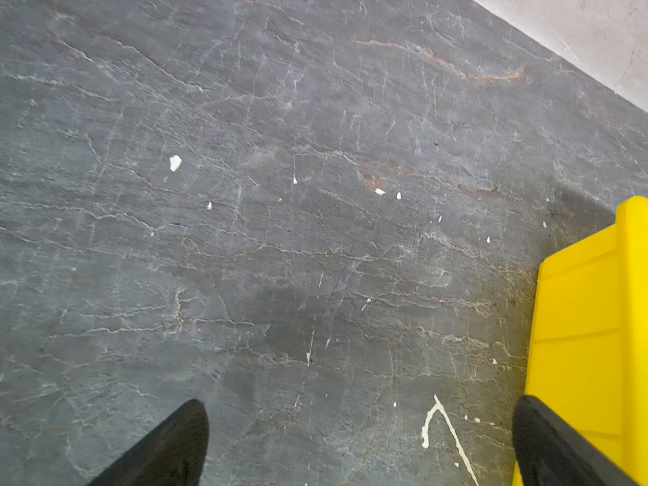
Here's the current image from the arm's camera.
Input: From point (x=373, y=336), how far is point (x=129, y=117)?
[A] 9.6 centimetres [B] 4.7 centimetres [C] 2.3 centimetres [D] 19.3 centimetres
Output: [D] 19.3 centimetres
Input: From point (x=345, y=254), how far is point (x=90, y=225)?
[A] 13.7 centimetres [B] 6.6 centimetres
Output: [A] 13.7 centimetres
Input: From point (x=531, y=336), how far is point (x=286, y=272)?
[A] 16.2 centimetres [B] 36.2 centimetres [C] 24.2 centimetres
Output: [A] 16.2 centimetres
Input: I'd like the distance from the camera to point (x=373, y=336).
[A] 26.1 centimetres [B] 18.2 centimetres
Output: [B] 18.2 centimetres
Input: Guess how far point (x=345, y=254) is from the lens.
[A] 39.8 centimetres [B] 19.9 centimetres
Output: [B] 19.9 centimetres
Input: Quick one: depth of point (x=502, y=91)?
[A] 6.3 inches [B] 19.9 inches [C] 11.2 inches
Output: [C] 11.2 inches
